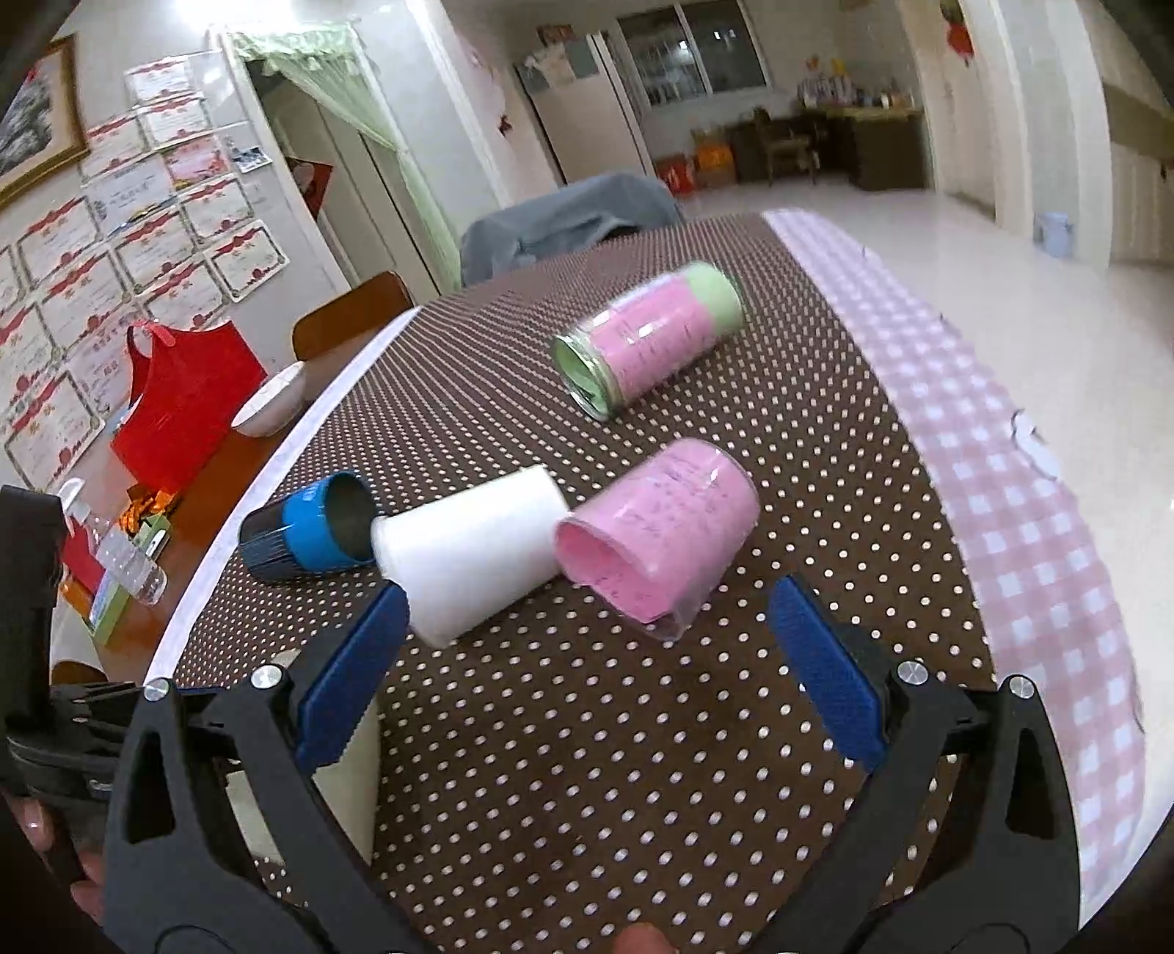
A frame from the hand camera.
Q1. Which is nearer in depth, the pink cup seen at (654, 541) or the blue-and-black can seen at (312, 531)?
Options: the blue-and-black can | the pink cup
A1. the pink cup

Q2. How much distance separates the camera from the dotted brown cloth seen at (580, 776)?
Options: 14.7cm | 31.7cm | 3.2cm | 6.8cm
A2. 14.7cm

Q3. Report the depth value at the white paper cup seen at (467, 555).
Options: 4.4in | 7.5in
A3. 7.5in

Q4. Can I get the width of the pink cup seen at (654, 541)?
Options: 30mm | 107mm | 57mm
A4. 57mm

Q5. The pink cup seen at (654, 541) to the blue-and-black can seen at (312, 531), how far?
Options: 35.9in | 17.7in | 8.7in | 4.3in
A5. 8.7in

